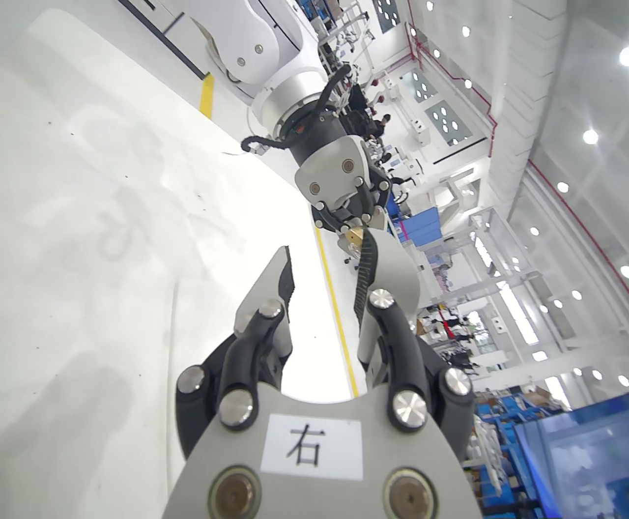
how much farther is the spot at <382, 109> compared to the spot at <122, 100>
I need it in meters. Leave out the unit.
6.08
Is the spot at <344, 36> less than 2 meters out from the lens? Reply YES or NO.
NO
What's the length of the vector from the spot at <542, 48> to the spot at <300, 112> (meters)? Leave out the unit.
4.76
